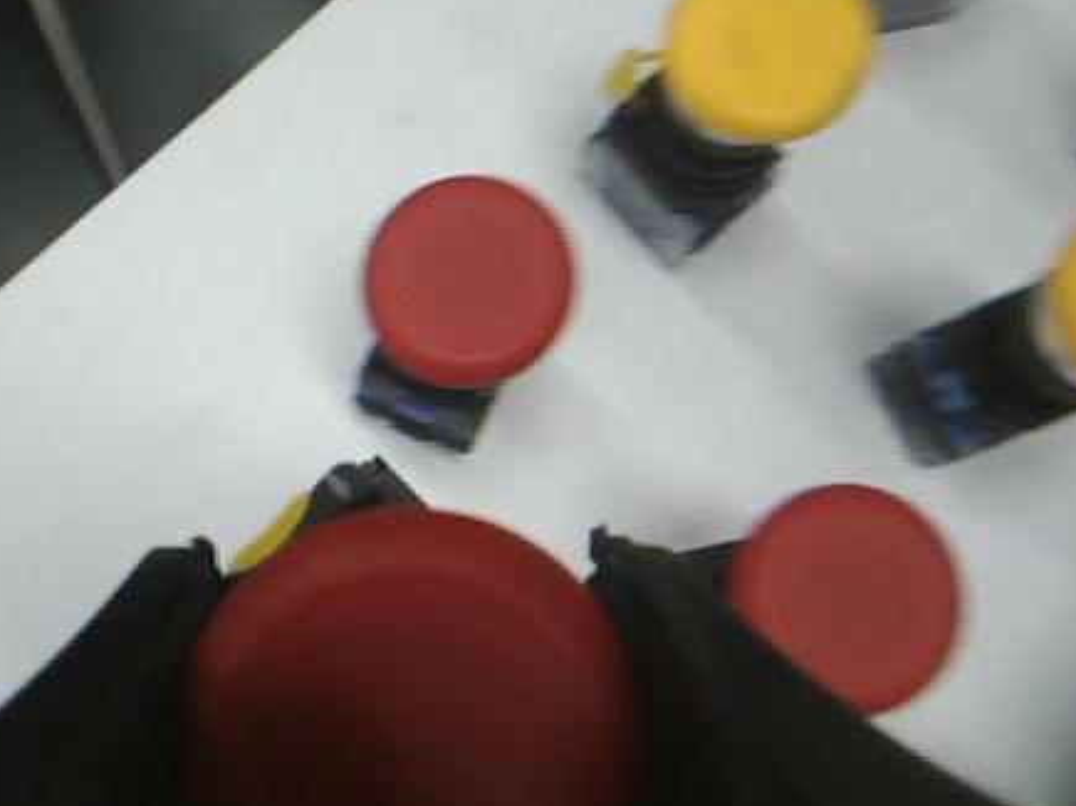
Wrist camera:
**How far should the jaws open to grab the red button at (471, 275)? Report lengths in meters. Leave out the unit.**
0.036

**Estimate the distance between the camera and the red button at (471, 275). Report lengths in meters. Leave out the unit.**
0.210

